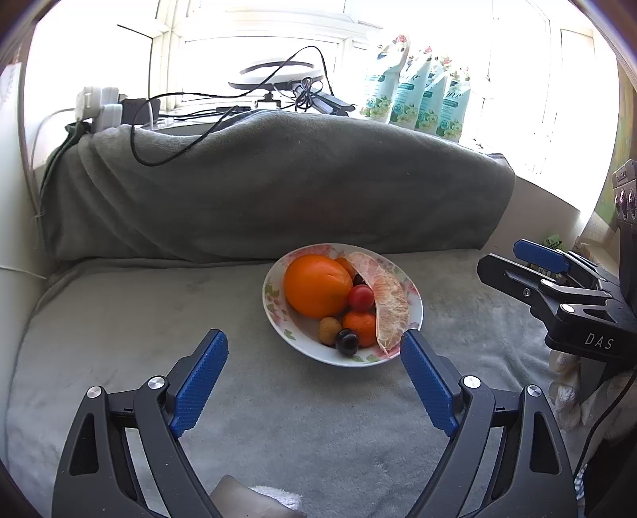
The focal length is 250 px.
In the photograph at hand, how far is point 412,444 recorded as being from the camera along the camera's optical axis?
0.157 meters

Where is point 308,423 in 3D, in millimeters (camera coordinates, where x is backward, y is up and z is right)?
(-176, -134, -4)

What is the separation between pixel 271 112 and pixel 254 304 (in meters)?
0.215

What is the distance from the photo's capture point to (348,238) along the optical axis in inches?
13.96

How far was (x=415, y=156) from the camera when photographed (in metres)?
0.282

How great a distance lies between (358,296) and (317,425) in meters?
0.123

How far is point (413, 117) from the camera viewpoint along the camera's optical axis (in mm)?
408

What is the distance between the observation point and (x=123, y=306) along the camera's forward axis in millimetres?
235

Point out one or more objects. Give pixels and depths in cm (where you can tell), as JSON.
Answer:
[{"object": "power strip", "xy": [100, 108]}, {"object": "flowered white plate", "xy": [416, 297], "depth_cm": 26.7}, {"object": "small mandarin", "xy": [358, 322], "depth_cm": 22.4}, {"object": "dark grape", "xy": [346, 342], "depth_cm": 20.3}, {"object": "peeled pomelo segment", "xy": [390, 305], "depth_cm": 22.7}, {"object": "tan round fruit", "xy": [329, 330], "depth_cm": 22.2}]

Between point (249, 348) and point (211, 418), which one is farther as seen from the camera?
point (249, 348)

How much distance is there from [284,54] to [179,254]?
24.99 inches

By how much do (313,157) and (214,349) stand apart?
0.735 ft

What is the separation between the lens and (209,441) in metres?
0.149

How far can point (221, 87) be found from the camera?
75.7 cm

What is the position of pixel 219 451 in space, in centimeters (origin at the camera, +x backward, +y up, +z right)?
(-14.4, -15.1, -7.6)

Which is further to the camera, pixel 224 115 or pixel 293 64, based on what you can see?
pixel 293 64

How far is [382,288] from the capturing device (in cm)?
23.7
